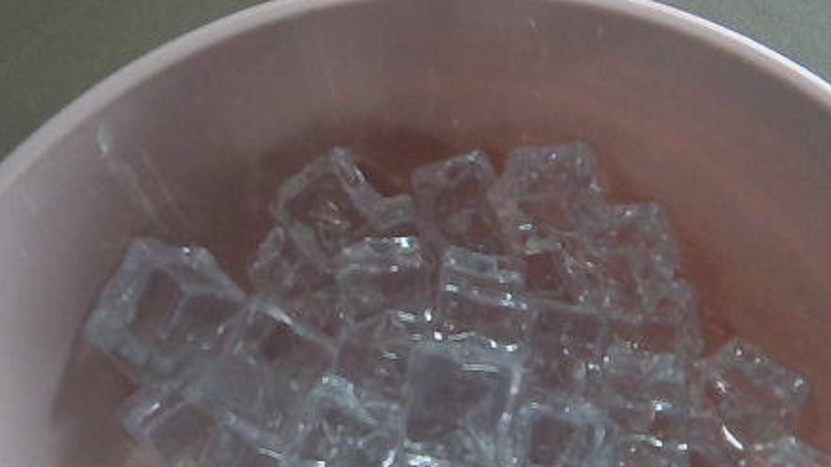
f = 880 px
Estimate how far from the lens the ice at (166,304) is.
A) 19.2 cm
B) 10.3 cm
A)
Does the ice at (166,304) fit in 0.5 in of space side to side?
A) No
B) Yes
A)
